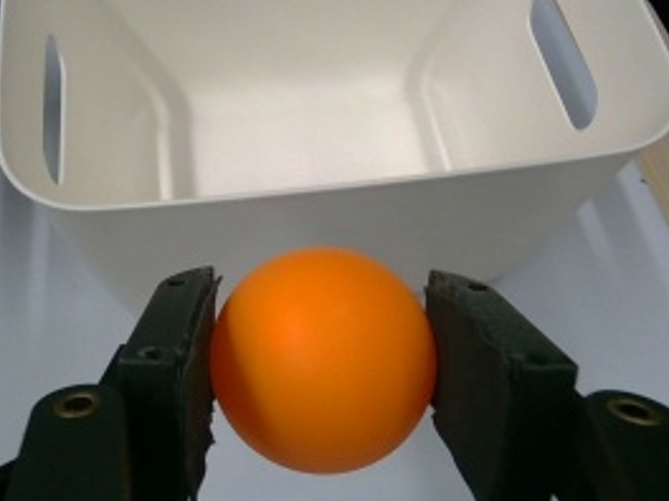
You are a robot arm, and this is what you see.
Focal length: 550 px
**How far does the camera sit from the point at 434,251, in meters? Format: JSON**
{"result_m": 0.270}

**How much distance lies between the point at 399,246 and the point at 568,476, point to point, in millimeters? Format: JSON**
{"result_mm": 184}

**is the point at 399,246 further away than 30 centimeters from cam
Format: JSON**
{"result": false}

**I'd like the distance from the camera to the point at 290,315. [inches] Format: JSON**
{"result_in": 3.4}

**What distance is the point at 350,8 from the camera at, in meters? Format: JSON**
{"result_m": 0.350}

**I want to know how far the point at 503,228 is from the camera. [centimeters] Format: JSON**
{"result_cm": 25.9}

